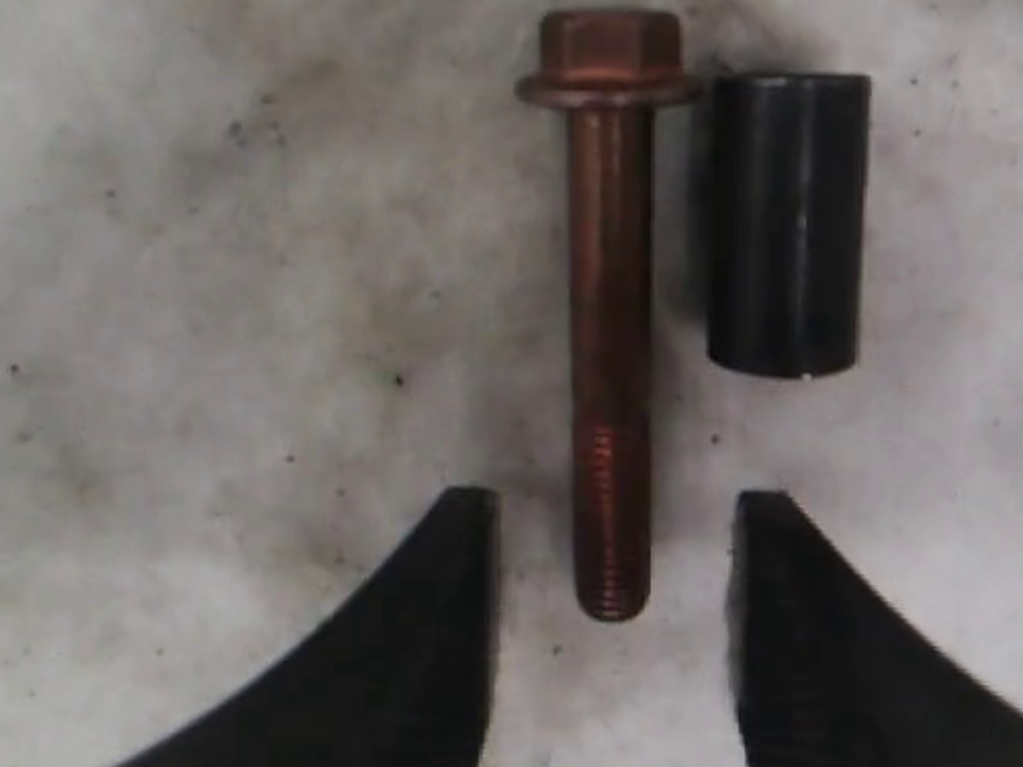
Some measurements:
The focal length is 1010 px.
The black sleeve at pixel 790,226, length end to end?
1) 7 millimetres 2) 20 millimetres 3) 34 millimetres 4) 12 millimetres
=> 3)
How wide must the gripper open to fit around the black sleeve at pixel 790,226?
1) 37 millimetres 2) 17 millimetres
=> 2)
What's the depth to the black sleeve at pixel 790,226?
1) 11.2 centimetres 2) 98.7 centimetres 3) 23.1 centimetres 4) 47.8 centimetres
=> 1)
